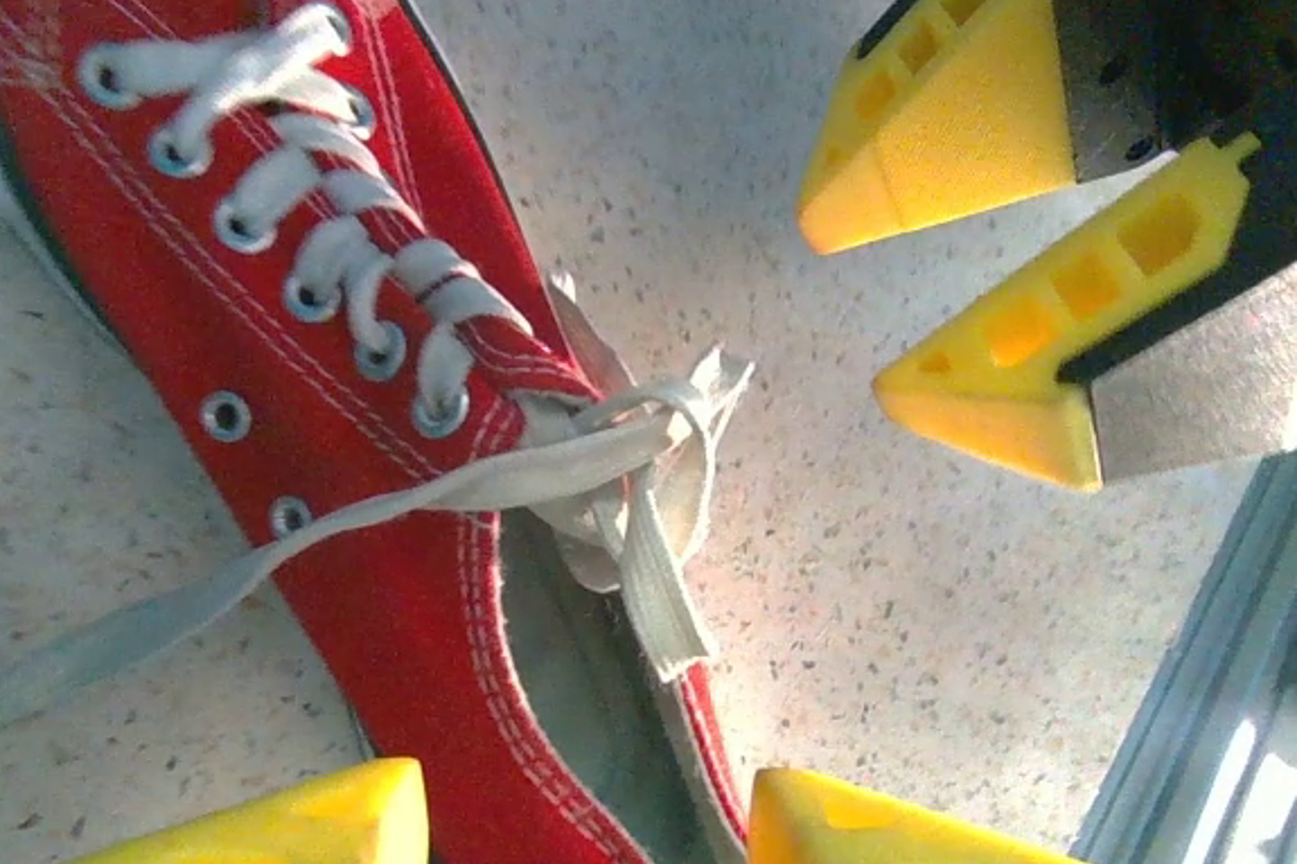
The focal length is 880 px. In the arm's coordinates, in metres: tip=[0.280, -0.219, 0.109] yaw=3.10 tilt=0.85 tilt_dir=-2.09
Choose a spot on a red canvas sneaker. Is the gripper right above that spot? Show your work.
Red canvas sneaker: at (231, 143)
Spot straight below the gripper: (442, 785)
Offset right in the picture ~ -0.041 m
Offset up in the picture ~ 0.099 m
Picture right, in the arm's axes = (cos(yaw), sin(yaw)) = (cos(3.10), sin(3.10)) = (-0.999, 0.042)
Picture up, in the arm's axes = (-sin(yaw), cos(yaw)) = (-0.042, -0.999)
Move = offset right * picture right + offset up * picture up = -0.041 * (-0.999, 0.042) + 0.099 * (-0.042, -0.999) = (0.037, -0.101) m
Goal = tip + move = (0.280, -0.219) + (0.037, -0.101) = (0.317, -0.320) m
Length of the move = sqrt(0.037**2 + (-0.101)**2) = 0.108 m
Lined up (within 0.02 m)? 0.108 >= 0.02, so no
